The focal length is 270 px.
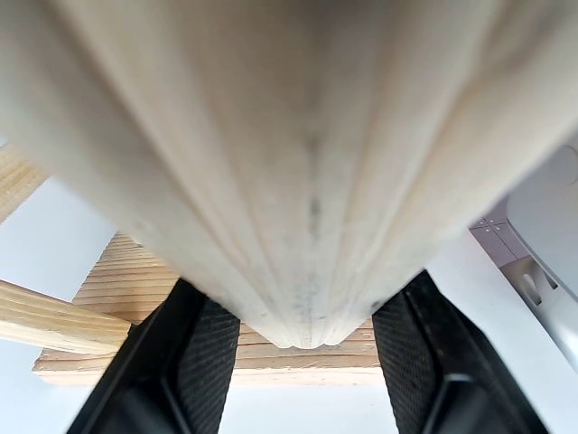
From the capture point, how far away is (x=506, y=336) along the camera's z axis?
7.02 inches

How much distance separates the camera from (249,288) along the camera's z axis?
6.3 centimetres

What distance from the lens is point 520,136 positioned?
3.9 cm

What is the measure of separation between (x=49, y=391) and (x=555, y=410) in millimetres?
314

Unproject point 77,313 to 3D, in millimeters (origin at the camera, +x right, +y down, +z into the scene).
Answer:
(-121, 43, 150)

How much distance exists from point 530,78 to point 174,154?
47mm

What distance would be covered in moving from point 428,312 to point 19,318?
17.0 cm

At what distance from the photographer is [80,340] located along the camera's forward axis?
0.496ft

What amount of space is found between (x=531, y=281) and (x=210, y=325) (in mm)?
230

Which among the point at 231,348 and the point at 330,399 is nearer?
the point at 231,348

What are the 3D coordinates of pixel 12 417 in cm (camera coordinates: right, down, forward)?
(-18.9, 12.0, 17.4)

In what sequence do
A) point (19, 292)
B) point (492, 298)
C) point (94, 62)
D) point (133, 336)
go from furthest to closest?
point (492, 298) > point (19, 292) > point (133, 336) > point (94, 62)

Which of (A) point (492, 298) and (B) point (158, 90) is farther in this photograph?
(A) point (492, 298)

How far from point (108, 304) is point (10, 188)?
0.297ft

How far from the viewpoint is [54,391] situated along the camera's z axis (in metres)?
0.181

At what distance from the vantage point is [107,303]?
18.9 cm

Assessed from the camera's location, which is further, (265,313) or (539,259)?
(539,259)

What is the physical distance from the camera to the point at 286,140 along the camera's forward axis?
36mm

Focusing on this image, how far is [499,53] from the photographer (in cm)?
3.2

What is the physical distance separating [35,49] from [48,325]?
155mm

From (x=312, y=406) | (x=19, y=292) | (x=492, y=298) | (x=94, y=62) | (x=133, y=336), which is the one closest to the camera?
(x=94, y=62)

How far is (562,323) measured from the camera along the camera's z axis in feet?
0.574

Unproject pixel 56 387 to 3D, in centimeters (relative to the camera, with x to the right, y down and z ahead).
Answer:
(-16.3, 10.2, 18.2)
